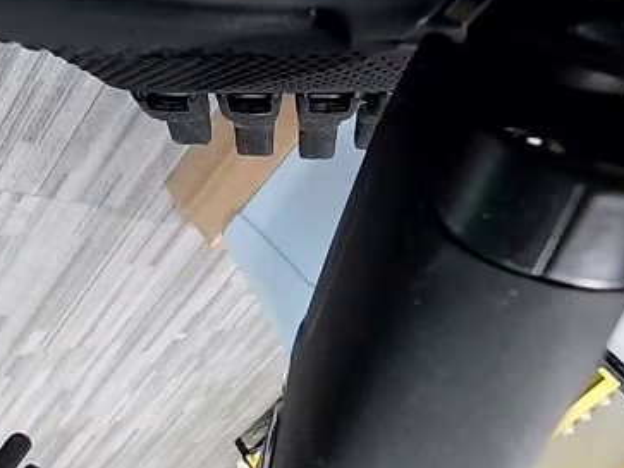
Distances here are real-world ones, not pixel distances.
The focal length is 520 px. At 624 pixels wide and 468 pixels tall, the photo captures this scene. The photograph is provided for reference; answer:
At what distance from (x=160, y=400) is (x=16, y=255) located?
1.037 metres

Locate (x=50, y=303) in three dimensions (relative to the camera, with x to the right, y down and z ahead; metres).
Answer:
(-0.547, 0.144, 1.090)

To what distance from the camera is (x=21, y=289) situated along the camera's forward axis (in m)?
1.008

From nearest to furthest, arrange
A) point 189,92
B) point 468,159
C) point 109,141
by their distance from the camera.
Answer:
point 468,159, point 189,92, point 109,141

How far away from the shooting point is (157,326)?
1435 millimetres

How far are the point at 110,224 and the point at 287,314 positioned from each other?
0.422 meters

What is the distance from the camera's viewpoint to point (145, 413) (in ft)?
6.035

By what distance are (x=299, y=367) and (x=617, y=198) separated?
4.2 centimetres

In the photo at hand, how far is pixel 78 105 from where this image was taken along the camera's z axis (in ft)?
2.583

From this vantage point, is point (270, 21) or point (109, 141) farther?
point (109, 141)

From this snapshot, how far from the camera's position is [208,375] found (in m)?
1.971

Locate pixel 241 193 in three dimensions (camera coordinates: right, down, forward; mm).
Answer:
(-131, -74, 948)

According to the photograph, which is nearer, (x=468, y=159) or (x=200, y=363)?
(x=468, y=159)

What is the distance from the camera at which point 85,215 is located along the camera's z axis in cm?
96.7

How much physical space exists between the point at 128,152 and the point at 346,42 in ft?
3.052

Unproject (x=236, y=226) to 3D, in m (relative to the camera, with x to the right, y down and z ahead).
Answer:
(-0.140, -0.014, 0.950)

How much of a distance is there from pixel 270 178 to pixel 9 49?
442 mm

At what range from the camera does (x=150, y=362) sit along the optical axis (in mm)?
1562

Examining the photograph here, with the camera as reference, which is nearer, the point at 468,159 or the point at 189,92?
the point at 468,159

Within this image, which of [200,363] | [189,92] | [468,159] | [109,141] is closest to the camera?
[468,159]

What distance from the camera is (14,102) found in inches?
28.20

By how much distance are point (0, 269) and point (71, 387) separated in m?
0.578

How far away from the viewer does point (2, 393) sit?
1217 mm
